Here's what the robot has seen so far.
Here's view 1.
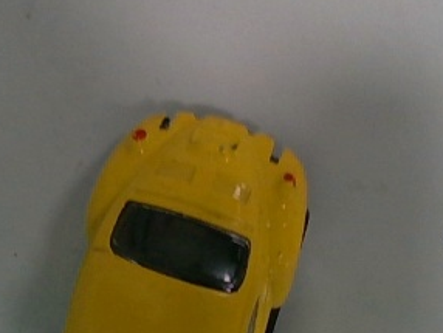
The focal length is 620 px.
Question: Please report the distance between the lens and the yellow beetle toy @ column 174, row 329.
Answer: 116mm

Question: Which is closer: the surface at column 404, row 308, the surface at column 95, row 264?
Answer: The surface at column 95, row 264

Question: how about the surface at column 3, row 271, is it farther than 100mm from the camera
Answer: Yes

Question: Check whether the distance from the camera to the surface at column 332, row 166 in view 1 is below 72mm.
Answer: No

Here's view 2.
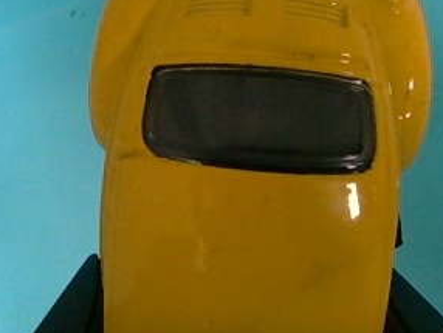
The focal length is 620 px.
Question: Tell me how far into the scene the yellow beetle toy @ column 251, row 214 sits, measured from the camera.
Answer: 72mm

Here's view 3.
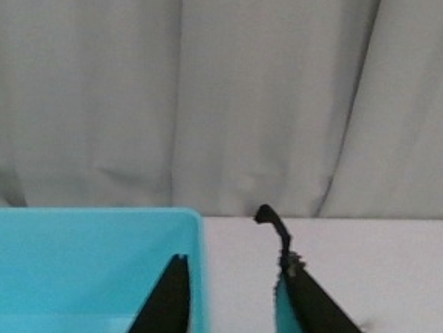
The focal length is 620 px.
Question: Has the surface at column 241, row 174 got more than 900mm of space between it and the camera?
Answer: No

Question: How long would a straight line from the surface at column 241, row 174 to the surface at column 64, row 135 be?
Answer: 151mm

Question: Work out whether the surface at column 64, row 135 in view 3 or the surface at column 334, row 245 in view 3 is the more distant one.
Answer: The surface at column 334, row 245 in view 3

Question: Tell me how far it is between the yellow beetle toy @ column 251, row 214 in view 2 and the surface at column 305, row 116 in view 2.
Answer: 13mm

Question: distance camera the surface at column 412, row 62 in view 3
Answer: 449mm

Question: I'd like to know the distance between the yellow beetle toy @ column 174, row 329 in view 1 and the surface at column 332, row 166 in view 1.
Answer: 53mm

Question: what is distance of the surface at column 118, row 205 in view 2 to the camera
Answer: 74mm

